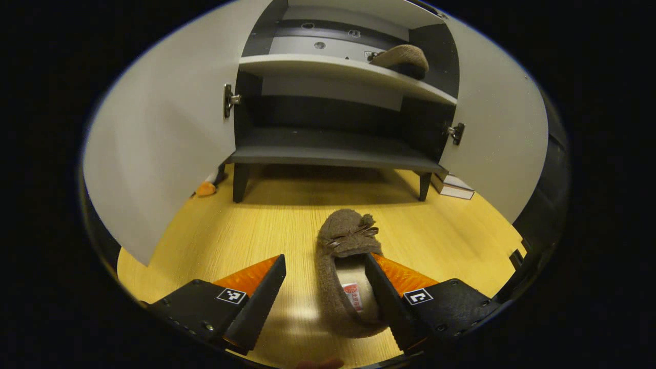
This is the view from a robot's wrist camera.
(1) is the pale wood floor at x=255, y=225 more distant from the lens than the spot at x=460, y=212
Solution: no
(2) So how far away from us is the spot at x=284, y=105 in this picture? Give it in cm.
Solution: 42.1 centimeters
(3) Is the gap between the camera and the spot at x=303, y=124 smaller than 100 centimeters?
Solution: yes
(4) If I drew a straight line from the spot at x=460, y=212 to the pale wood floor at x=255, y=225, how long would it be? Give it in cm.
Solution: 49.9 centimeters
